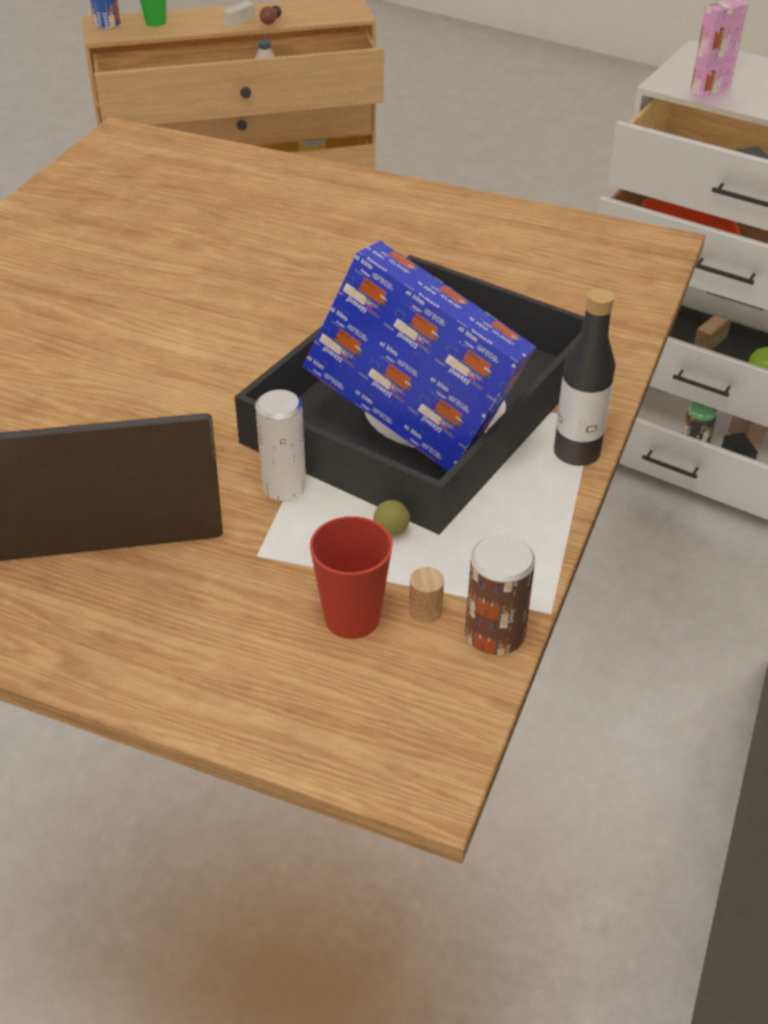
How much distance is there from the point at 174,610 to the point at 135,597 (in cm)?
5.0

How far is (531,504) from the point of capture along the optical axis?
1455 mm

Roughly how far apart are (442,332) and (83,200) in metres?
0.886

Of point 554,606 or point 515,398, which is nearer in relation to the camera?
point 554,606

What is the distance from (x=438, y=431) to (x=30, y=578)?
49.9 cm

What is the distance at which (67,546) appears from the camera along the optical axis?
4.515ft

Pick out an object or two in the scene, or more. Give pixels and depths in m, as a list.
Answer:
- box (416,354): 1.402 m
- cylinder (426,594): 1.285 m

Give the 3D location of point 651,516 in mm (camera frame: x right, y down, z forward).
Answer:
(618, 10, 2784)

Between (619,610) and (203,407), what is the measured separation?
1277 millimetres

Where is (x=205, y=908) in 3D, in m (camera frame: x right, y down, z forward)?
(-0.306, 0.679, 2.063)

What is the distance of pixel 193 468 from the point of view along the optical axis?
1299 mm

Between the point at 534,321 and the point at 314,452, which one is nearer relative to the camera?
the point at 314,452

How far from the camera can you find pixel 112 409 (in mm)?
1585

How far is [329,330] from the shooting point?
1.442 metres

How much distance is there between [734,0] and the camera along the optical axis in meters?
2.485

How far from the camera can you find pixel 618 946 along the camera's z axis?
201.8 centimetres

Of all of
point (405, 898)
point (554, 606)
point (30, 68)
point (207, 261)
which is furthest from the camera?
point (30, 68)

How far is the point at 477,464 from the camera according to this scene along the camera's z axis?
143.0 centimetres
